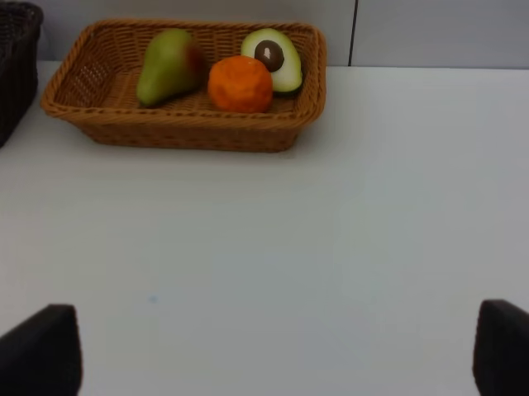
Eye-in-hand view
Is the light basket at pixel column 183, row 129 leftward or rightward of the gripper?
left
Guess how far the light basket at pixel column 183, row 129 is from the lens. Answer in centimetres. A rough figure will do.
52
